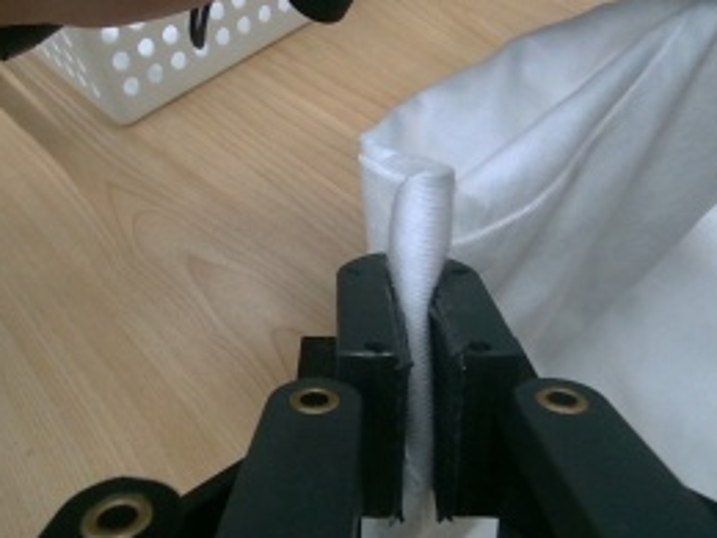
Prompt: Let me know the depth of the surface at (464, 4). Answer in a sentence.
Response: The surface at (464, 4) lies at roughly 37.5 centimeters from the camera.

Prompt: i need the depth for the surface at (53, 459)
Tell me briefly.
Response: The camera depth at the surface at (53, 459) is 21.3 centimeters.

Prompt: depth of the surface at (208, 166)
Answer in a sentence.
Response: From the lens, the surface at (208, 166) is about 30.1 centimeters away.

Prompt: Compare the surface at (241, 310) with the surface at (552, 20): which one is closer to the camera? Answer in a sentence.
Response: In the comparison between the surface at (241, 310) and the surface at (552, 20), the closer to the camera is the surface at (241, 310).

